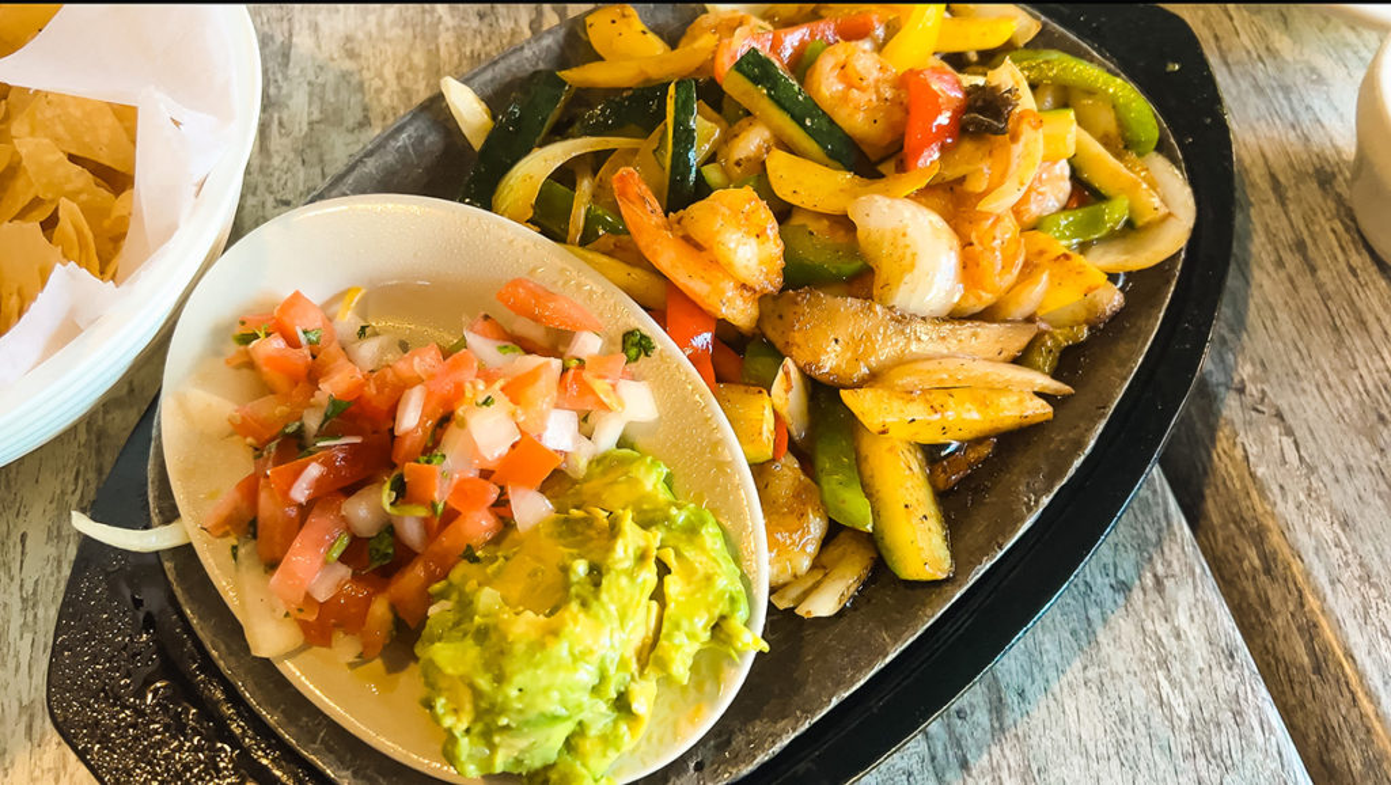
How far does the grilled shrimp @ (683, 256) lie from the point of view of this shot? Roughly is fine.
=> 32 centimetres
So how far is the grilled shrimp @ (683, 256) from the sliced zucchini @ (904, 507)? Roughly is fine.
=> 8 centimetres
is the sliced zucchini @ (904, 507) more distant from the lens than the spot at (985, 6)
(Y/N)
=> N
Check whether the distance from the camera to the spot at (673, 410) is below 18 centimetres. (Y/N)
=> N
